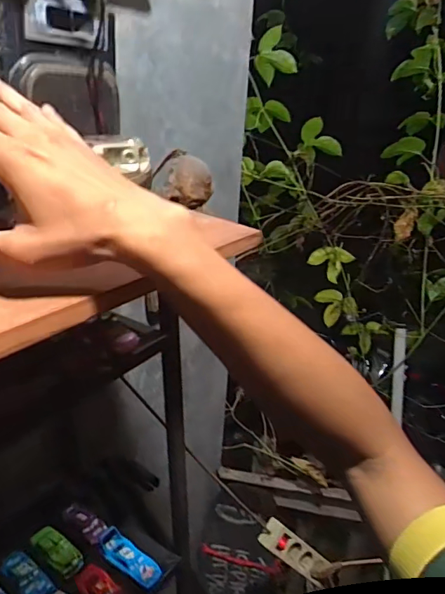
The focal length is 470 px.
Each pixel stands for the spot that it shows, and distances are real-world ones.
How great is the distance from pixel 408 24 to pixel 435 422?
1174 mm

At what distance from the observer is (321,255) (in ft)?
4.411

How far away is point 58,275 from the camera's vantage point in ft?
1.013

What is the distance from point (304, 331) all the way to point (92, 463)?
1.835ft

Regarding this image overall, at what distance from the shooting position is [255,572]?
135.6 centimetres

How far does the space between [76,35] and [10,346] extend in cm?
28.7

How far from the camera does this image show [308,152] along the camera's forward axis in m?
1.177

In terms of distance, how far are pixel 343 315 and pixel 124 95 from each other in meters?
0.900

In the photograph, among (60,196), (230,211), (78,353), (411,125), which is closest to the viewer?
(60,196)

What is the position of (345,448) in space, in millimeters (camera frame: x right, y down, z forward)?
(85, 104, 322)

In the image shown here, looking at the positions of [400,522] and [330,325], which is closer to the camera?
[400,522]

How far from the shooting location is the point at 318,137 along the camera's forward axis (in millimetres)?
1175

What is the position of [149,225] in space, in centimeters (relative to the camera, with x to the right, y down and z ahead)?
(-4.3, -4.2, 27.6)

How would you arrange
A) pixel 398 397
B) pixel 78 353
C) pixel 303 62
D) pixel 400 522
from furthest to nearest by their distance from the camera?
pixel 303 62 > pixel 398 397 > pixel 78 353 > pixel 400 522

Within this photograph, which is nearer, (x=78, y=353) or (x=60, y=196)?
(x=60, y=196)

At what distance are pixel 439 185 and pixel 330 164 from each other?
27.1 centimetres

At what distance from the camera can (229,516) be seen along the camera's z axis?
4.476 ft

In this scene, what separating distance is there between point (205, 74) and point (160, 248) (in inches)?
26.98

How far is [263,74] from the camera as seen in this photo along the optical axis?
1.118m

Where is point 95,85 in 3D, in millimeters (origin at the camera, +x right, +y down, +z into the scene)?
(-112, -186, 413)

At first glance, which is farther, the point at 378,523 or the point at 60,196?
the point at 378,523

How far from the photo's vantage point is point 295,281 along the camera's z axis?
138.4cm

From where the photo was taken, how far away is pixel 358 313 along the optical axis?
53.40 inches
